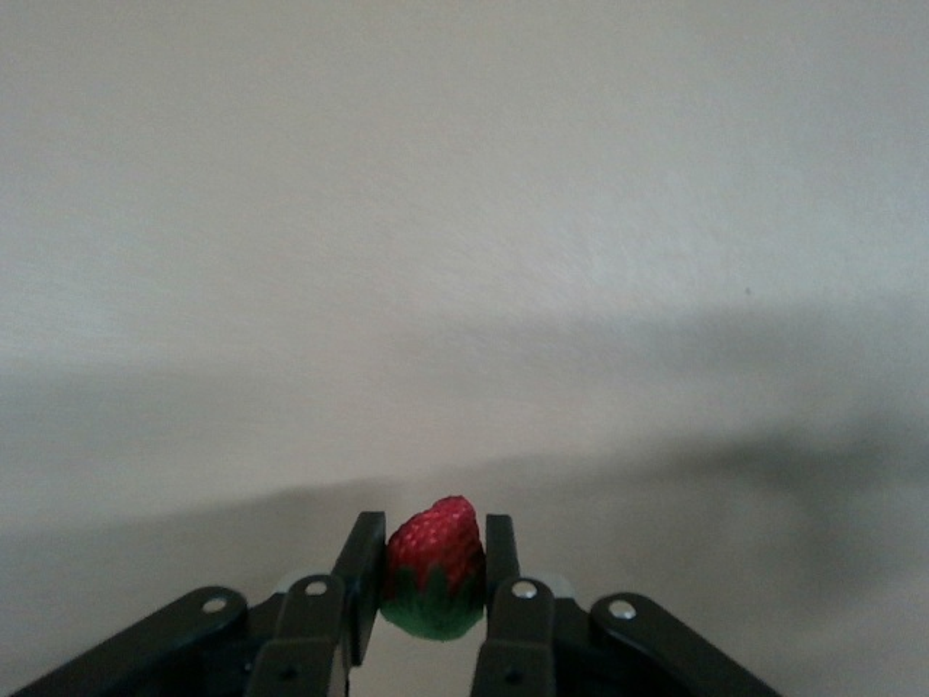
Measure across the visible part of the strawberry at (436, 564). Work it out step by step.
True size ≈ 3.4 cm
Edges: (427, 638), (445, 498)
Apparent size = √((445 - 427)² + (638 - 498)²) = 141 px
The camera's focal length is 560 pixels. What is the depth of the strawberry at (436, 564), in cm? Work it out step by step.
Distance from the camera = focal length · true size / apparent size = 560 · 3.4 / 141 = 13.5 cm
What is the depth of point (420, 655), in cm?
22.7
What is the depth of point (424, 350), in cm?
22.4
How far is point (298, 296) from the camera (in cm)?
21.2
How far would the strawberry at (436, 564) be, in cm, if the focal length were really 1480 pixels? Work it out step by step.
Distance from the camera = focal length · true size / apparent size = 1480 · 3.4 / 141 = 35.7 cm
